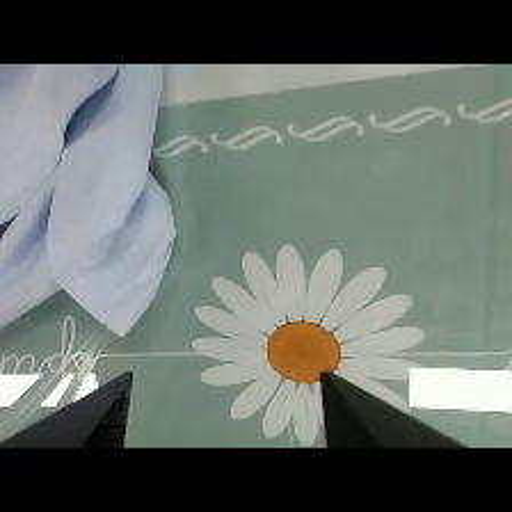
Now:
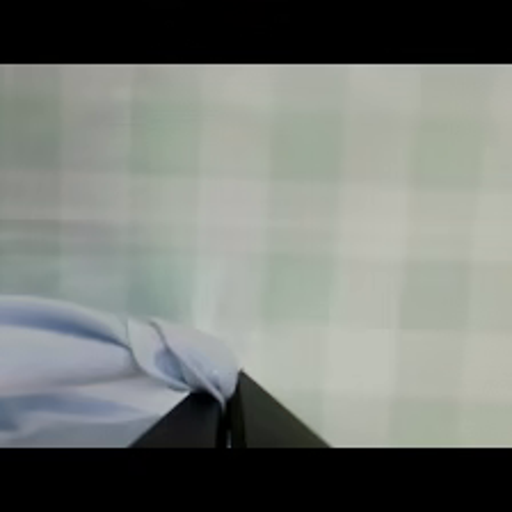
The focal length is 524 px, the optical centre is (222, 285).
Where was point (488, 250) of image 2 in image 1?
out of view
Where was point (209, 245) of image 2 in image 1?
out of view
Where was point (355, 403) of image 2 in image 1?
out of view
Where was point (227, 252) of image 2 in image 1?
out of view
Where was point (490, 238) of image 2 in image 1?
out of view
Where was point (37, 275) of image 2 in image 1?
out of view
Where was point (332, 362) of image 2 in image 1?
out of view
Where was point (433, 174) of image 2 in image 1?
out of view
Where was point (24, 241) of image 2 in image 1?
out of view
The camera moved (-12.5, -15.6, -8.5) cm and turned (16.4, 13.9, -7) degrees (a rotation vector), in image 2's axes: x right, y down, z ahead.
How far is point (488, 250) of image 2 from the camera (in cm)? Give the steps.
Match in image 1: out of view, so can't triangulate
Depth by eye ≈ 30.2 cm
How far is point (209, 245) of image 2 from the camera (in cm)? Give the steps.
Match in image 1: out of view, so can't triangulate
Depth by eye ≈ 30.6 cm
